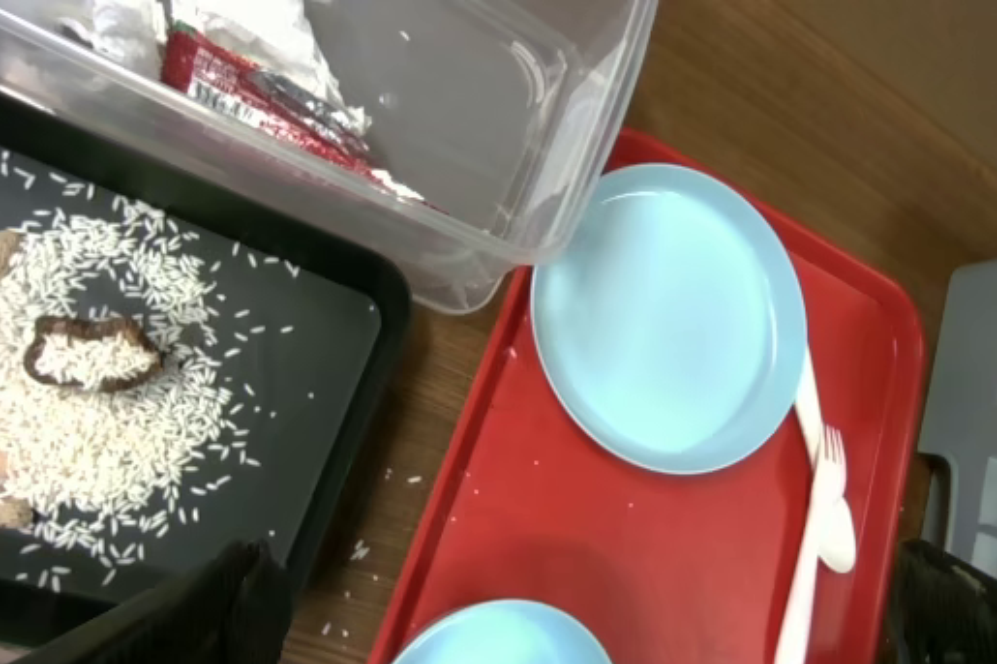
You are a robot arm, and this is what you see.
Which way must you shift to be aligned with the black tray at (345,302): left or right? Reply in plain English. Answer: Going by the photo, left.
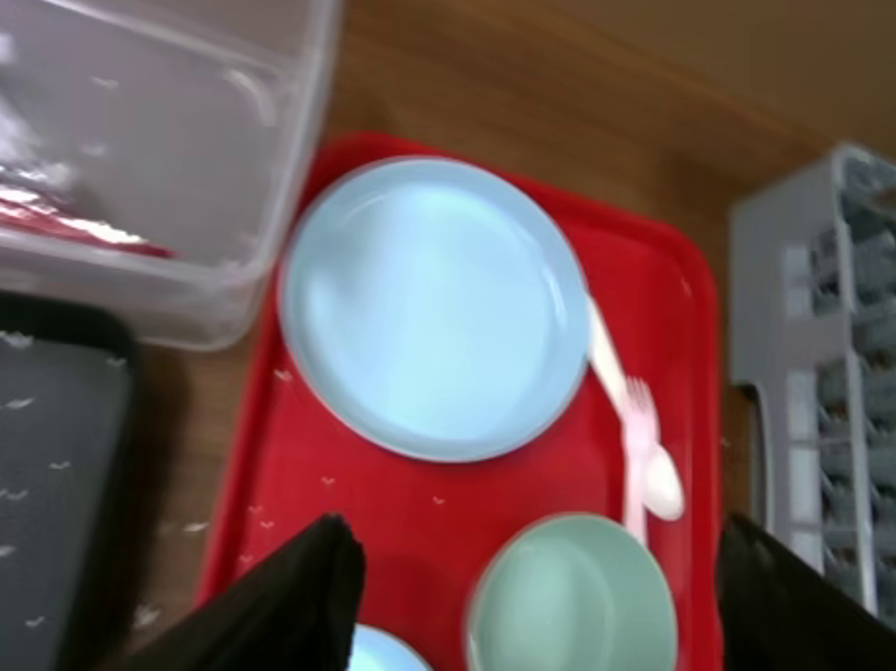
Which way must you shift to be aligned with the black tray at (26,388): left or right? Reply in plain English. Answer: Going by the photo, left.
